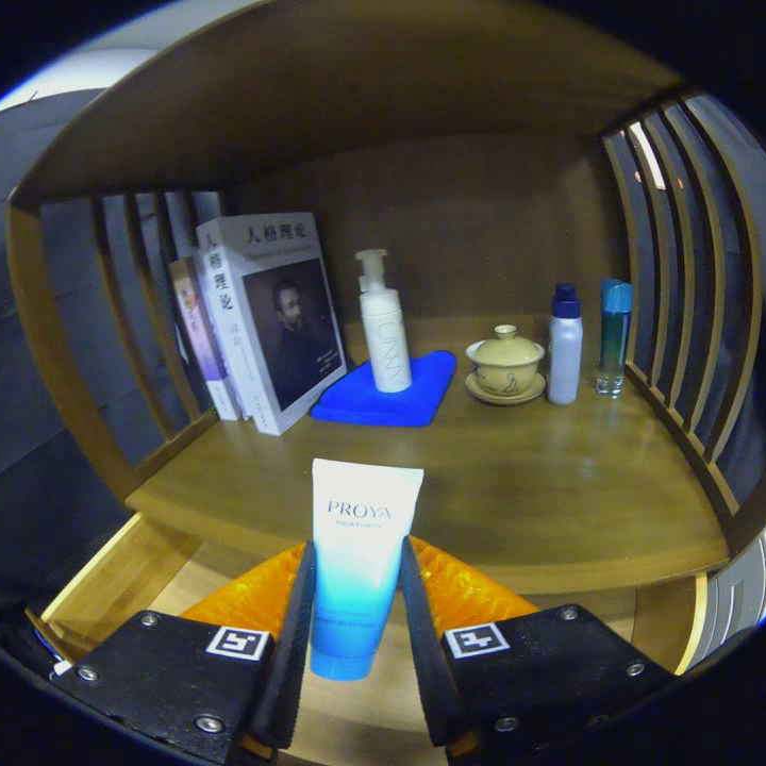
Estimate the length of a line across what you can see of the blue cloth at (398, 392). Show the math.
Actual span: about 15.3 cm
Endpoints: (315, 406), (448, 385)
Apparent span = sqrt((448 - 315)^2 + (406 - 385)^2) = 135 px
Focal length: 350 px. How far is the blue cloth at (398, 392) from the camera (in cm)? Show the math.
Distance from the camera = focal length * actual span / apparent span = 350 * 15.3 / 135 = 39.7 cm
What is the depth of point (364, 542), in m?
0.13
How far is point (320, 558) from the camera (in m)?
0.13
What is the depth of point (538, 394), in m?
0.33
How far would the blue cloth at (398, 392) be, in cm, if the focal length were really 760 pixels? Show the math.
Distance from the camera = focal length * actual span / apparent span = 760 * 15.3 / 135 = 86.1 cm
